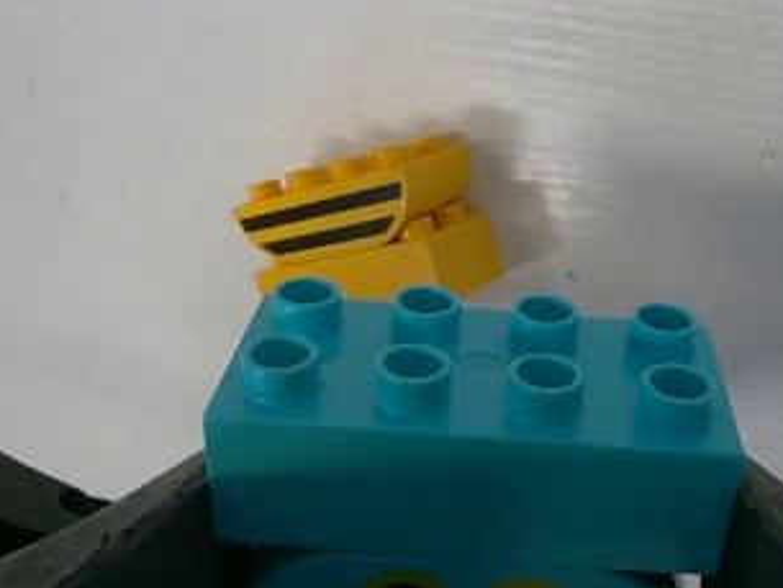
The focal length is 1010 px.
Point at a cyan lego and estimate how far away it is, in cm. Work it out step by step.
Pixel: (419, 422)
Edge pixels: (209, 405), (739, 446)
Apparent span = sqrt((739 - 209)**2 + (446 - 405)**2) = 532 px
True span ~ 6.4 cm
Distance from the camera = focal length * true span / apparent span = 1010 * 6.4 / 532 = 12.2 cm
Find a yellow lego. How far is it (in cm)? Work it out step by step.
Pixel: (373, 222)
Edge pixels: (273, 260), (467, 210)
Apparent span = sqrt((467 - 273)**2 + (260 - 210)**2) = 200 px
True span ~ 5.7 cm
Distance from the camera = focal length * true span / apparent span = 1010 * 5.7 / 200 = 28.8 cm
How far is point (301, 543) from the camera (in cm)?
12.8
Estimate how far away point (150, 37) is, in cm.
31.8
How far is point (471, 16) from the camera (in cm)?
26.3
